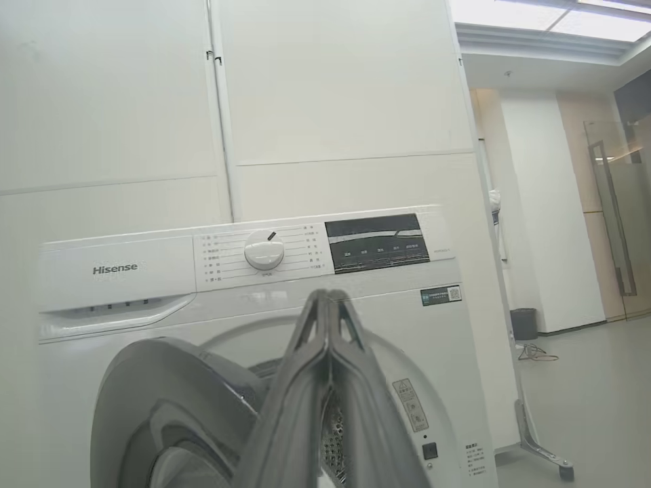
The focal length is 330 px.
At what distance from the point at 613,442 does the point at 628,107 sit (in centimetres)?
369.2

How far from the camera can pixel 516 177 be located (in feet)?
10.53

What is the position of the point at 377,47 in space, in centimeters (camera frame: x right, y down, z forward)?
(16.1, -60.7, 105.6)

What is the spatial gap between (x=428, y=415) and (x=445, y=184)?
2.475 feet

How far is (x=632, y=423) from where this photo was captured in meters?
1.26

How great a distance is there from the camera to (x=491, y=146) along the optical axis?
133.36 inches

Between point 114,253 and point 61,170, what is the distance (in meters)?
0.65

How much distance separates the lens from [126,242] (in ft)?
1.39

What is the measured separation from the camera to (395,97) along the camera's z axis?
41.24 inches

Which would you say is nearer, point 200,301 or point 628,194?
point 200,301

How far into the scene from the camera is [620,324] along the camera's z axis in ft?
9.99

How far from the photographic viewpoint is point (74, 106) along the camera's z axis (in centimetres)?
89.4

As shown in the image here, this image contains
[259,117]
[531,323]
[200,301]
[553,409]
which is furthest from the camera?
[531,323]

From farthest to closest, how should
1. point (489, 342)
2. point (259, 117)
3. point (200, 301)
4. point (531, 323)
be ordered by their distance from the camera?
point (531, 323) > point (489, 342) > point (259, 117) > point (200, 301)

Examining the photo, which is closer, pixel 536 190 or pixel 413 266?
pixel 413 266

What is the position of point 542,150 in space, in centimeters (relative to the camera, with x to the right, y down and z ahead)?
(207.0, -89.0, 321.8)

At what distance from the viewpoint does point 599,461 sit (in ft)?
3.45

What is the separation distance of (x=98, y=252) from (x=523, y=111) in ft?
12.50

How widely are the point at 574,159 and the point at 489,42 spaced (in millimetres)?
1463

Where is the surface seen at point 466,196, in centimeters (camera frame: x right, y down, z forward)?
(44.4, -14.7, 106.6)

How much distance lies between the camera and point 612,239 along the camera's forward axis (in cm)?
321.0

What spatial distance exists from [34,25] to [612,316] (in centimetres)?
440.2

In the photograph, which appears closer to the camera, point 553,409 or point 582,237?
point 553,409
